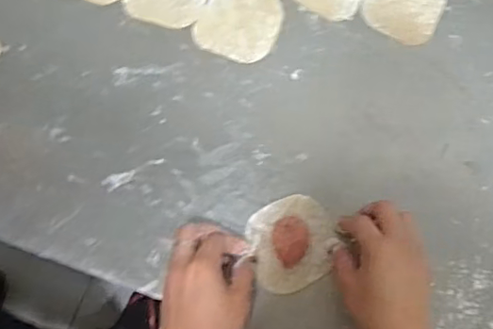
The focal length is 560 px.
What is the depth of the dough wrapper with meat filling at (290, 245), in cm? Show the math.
Opposite edges: (290, 195), (290, 294)
Real span ≈ 8.9 cm
Apparent span = 294 - 195 = 99 px
Distance from the camera = focal length * real span / apparent span = 560 * 8.9 / 99 = 50.3 cm
